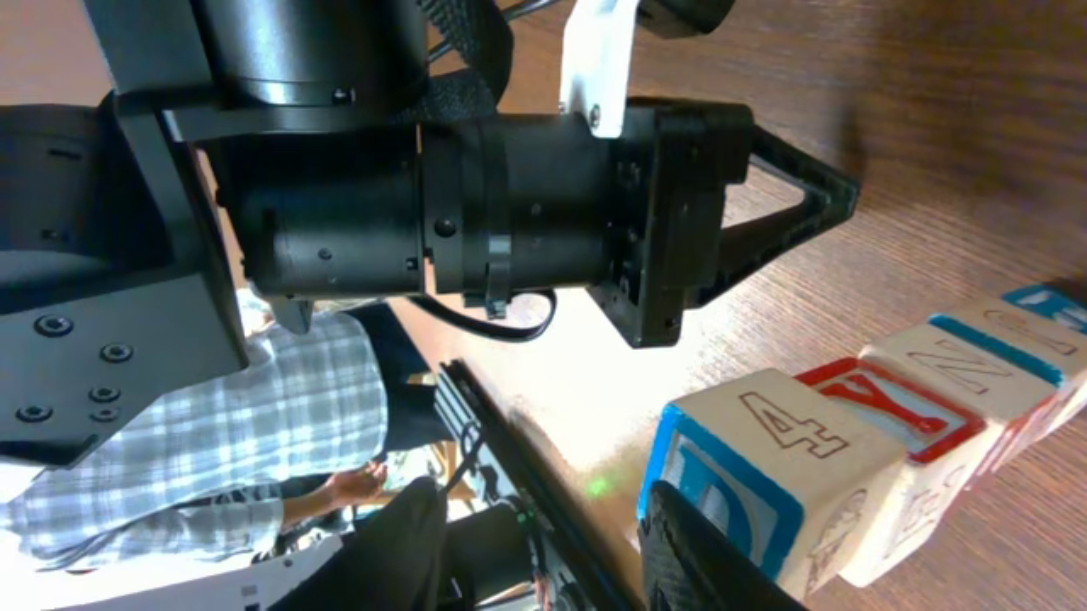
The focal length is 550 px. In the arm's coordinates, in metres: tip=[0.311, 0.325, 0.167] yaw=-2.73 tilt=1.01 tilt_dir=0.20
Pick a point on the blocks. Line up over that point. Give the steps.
Blocks: at (797, 450)
Going straight down, the gripper lands at: (968, 340)
Gap right in the picture ~ 0.023 m, after correcting for the viewing angle (in raw pixels, the point is left of the landing spot)
Gap up in the picture ~ 0.011 m, after correcting for the viewing angle (in raw pixels, the point is below the landing spot)
Picture right, in the arm's axes = (cos(yaw), sin(yaw)) = (cos(-2.73), sin(-2.73)) = (-0.916, -0.400)
Picture up, in the arm's axes = (-sin(yaw), cos(yaw)) = (0.400, -0.916)
Move = gap right * picture right + gap up * picture up = 0.023 * (-0.916, -0.400) + 0.011 * (0.400, -0.916) = (-0.017, -0.019) m
Target = tip + move = (0.311, 0.325) + (-0.017, -0.019) = (0.294, 0.306) m
Length of the move = sqrt((-0.017)**2 + (-0.019)**2) = 0.025 m
Already lined up (within 0.02 m)? 0.025 >= 0.02, so no
